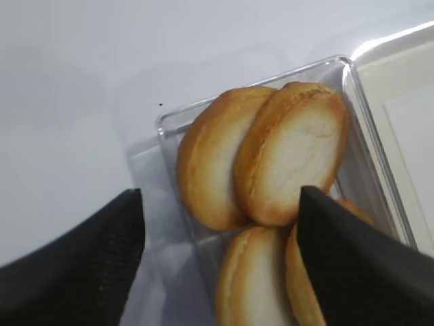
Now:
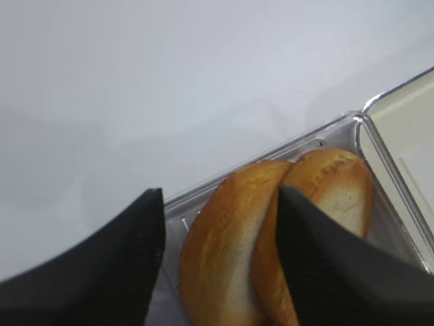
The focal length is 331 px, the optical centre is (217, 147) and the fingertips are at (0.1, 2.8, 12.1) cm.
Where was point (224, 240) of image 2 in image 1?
[213, 134]
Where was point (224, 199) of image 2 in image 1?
[219, 104]
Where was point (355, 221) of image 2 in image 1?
[328, 150]
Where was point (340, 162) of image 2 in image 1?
[317, 91]
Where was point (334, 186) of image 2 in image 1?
[309, 109]
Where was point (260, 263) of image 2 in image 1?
[240, 163]
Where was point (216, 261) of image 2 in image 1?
[205, 151]
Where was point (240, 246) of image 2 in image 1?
[226, 144]
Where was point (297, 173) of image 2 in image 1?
[281, 95]
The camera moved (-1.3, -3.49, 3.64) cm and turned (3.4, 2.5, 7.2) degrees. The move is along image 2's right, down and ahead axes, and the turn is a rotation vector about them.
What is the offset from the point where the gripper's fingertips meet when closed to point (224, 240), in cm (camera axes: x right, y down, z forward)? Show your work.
Same point in image 1: (213, 134)
Lens distortion: small
Corrected for the turn = (213, 134) rotated by (-3.4, -2.5, -7.2) degrees = (198, 155)
Disparity in y = 155 - 240 = -85 px
Pixels from centre = 155 - 147 = 8 px
Depth = (focal length × move down - pixels from centre × move ahead) / disparity = (331 × (-3.49) - 8 × 3.64) / (-85) = (-1155.19 - 29.12) / (-85) = -1184.31 / (-85) = 13.9 cm
Right of the camera = (x - centre x) × depth / focal length = (224 - 217) × 13.9 / 331 = 0.3 cm
Down from the camera = (y - centre y) × depth / focal length = (240 - 147) × 13.9 / 331 = 3.9 cm
Offset = (right, down, depth) - fingertips = (0.3, 3.9, 13.9) - (0.1, 2.8, 12.1) = (0.2, 1.1, 1.8) cm
If I closed now, would that point be between the fingertips? maybe
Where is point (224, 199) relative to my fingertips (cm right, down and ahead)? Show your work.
Same point in image 1: (219, 104)
Lens distortion: small
Corrected for the turn = (219, 104) rotated by (-3.4, -2.5, -7.2) degrees = (200, 125)
Disparity in y = 125 - 199 = -74 px
Pixels from centre = 125 - 147 = -22 px
Depth = (focal length × move down - pixels from centre × move ahead) / disparity = (331 × (-3.49) - (-22) × 3.64) / (-74) = (-1155.19 - (-80.08)) / (-74) = -1075.11 / (-74) = 14.5 cm
Right of the camera = (x - centre x) × depth / focal length = (224 - 217) × 14.5 / 331 = 0.3 cm
Down from the camera = (y - centre y) × depth / focal length = (199 - 147) × 14.5 / 331 = 2.3 cm
Offset = (right, down, depth) - fingertips = (0.3, 2.3, 14.5) - (0.1, 2.8, 12.1) = (0.2, -0.5, 2.4) cm
If I closed now, would that point be between the fingertips? no
